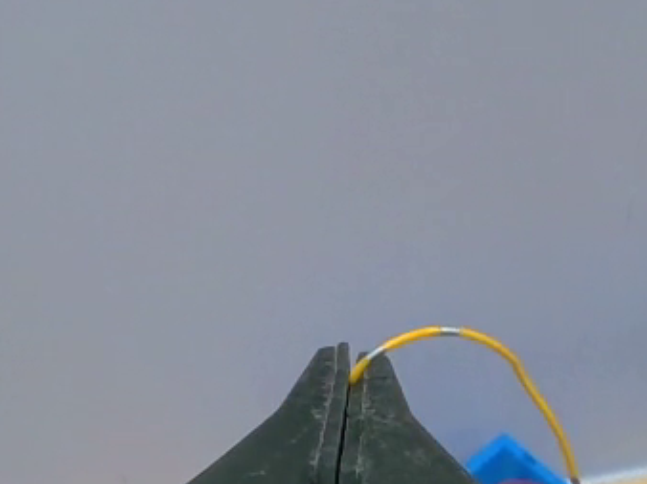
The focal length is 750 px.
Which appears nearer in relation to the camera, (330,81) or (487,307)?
(330,81)

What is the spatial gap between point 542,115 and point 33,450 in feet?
1.539

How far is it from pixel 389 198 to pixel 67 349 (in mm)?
257

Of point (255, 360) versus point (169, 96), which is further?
point (255, 360)

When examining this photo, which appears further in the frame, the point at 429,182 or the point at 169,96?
the point at 429,182

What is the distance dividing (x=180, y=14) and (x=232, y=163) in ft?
0.314

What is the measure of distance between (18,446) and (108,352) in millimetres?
130

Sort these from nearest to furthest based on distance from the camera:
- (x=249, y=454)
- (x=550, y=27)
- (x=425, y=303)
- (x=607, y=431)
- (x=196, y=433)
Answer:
1. (x=249, y=454)
2. (x=550, y=27)
3. (x=425, y=303)
4. (x=196, y=433)
5. (x=607, y=431)

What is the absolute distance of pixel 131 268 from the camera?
51.3cm

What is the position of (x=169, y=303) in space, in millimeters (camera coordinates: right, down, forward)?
(-107, 44, 535)

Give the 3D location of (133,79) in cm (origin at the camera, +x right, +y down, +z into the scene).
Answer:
(-10.6, -9.1, 43.4)

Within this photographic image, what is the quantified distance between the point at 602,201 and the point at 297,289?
0.225m

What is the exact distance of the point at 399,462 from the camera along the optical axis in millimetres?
87

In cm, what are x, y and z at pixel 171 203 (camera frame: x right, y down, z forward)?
(-9.6, -2.4, 48.6)

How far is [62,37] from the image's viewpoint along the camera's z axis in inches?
16.40

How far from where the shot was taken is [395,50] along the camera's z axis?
1.438 ft

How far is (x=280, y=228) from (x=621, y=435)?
1.347 ft

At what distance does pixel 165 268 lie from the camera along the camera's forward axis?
1.693ft

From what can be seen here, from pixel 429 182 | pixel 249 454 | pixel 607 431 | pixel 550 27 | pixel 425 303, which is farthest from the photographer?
pixel 607 431

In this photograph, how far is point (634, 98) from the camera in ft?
1.553

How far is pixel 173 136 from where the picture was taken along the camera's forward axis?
0.458 metres

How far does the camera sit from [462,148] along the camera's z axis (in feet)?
1.583

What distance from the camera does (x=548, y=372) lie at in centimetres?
62.2
